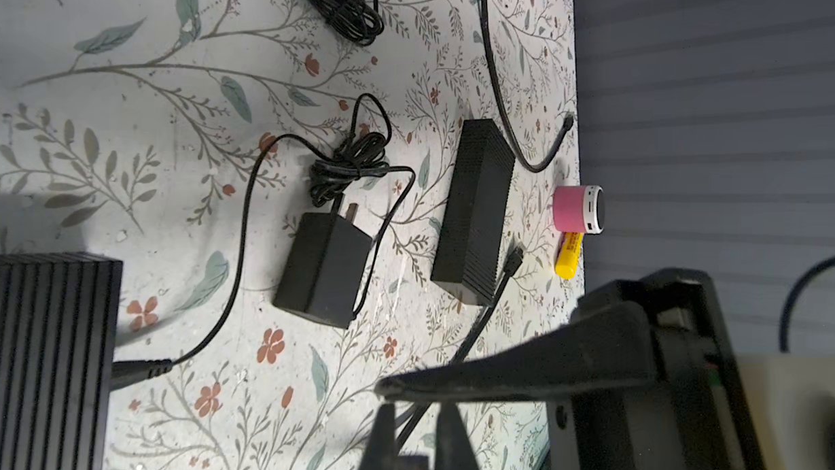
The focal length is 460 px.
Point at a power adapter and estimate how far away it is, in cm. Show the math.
Location: (317, 290)
Opposite edges: (291, 248), (362, 272)
Span in pixels = √((362 - 291)² + (272 - 248)²) = 75 px
Actual span ≈ 3.9 cm
Distance from the camera = focal length · actual span / span in pixels = 460 · 3.9 / 75 = 23.9 cm
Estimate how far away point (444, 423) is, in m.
0.086
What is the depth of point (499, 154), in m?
0.414
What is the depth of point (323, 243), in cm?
23.1
